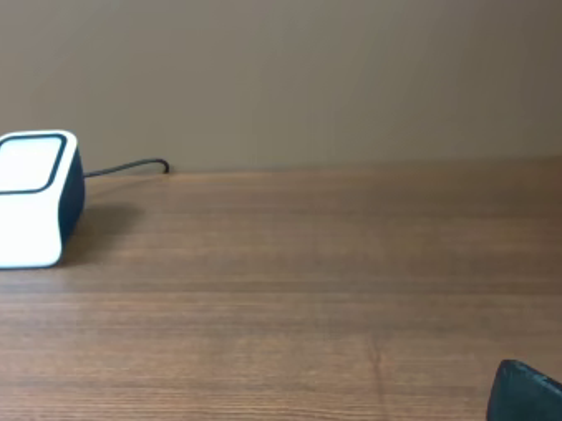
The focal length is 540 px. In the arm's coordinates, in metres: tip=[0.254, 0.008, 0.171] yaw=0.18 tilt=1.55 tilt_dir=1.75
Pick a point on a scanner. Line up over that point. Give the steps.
Scanner: pixel (24, 201)
Where the gripper would land: below the picture
Gap right in the picture ≈ -0.187 m
Gap up in the picture ≈ 0.337 m
Picture right, in the arm's axes = (cos(yaw), sin(yaw)) = (cos(0.18), sin(0.18)) = (0.984, 0.179)
Picture up, in the arm's axes = (-sin(yaw), cos(yaw)) = (-0.179, 0.984)
Move = gap right × picture right + gap up × picture up = -0.187 × (0.984, 0.179) + 0.337 × (-0.179, 0.984) = (-0.244, 0.298) m
Target = tip + move = (0.254, 0.008) + (-0.244, 0.298) = (0.010, 0.306) m
Distance to move = √((-0.244)² + 0.298²) = 0.385 m
Already lined up (within 0.02 m)? 0.385 ≥ 0.02, so no
